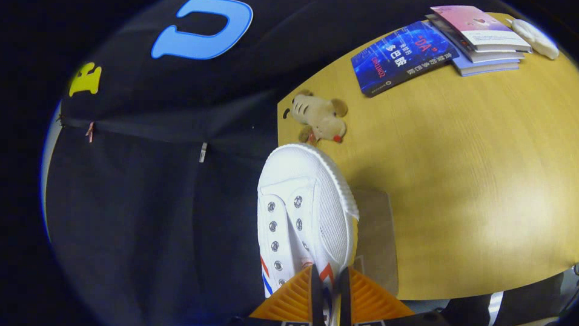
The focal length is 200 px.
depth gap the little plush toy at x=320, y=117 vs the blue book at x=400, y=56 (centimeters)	17.5
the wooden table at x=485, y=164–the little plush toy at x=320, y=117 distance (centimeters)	41.4
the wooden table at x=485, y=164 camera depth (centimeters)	21.9
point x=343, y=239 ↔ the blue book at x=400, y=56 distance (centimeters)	46.6
